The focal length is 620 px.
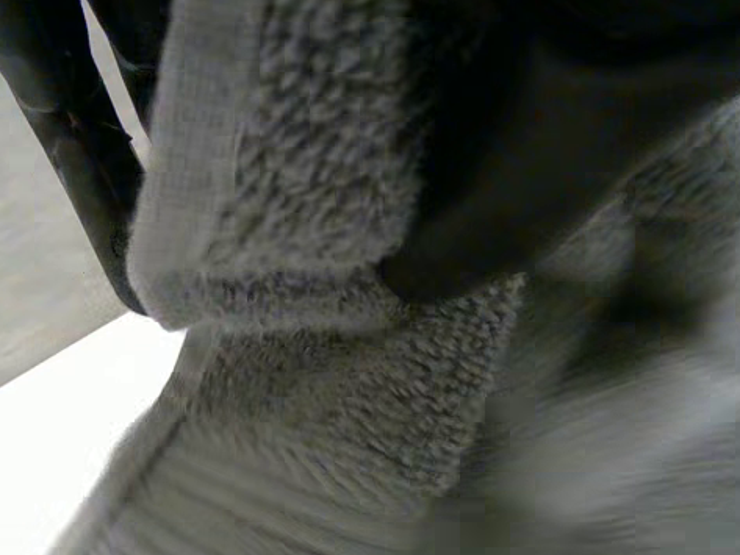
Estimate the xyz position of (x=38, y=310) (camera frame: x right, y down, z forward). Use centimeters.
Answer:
(-30.4, 3.0, 54.4)

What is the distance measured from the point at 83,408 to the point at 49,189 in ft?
0.719

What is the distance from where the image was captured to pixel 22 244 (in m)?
0.532

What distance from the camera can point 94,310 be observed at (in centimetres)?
57.3

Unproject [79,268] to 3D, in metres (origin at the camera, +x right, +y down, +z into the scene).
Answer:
(-0.273, -0.009, 0.562)

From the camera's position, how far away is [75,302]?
1.845 ft

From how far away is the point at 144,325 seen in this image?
541 mm

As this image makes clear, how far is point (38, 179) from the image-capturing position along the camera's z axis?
1.756 feet

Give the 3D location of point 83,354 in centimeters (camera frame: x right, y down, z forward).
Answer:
(-25.6, 6.9, 53.2)

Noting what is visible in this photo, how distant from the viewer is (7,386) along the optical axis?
0.523m

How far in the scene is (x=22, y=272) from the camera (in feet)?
1.751

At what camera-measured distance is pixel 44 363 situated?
54.1 centimetres

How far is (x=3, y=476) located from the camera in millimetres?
390
